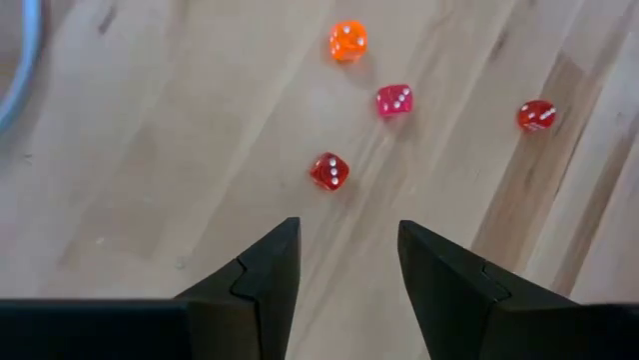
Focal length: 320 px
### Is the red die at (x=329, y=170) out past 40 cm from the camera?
no

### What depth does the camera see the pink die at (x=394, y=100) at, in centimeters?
15.8 cm

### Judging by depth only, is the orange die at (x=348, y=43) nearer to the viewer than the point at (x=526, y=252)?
yes

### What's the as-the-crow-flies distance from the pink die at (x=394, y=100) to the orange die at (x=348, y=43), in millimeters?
35 mm

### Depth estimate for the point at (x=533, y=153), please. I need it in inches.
7.8 in

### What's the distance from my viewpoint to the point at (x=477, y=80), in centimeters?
18.6 cm

